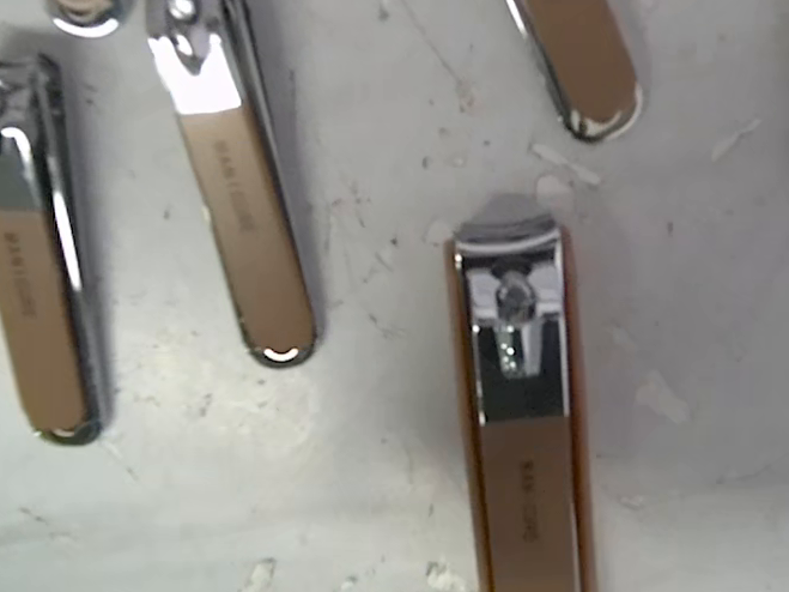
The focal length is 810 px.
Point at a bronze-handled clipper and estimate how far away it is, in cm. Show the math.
Location: (505, 255)
Edge pixels: (471, 484), (588, 475)
Size in the image = sqrt((588 - 471)^2 + (484 - 475)^2) = 117 px
Real size ≈ 1.8 cm
Depth = focal length * real size / size in the image = 810 * 1.8 / 117 = 12.5 cm
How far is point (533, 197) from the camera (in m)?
0.124
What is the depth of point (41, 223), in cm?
11.5
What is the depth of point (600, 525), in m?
0.136
